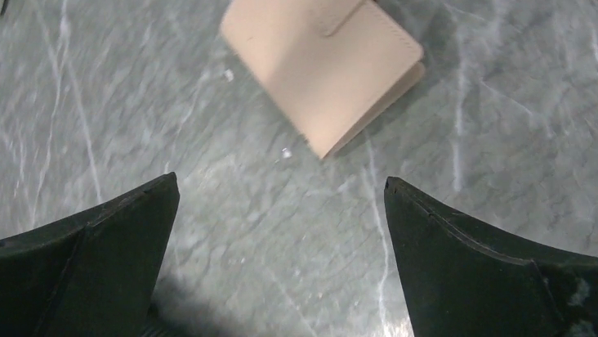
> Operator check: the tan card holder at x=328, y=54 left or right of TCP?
Right
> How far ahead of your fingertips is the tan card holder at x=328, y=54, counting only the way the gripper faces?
0.071 meters
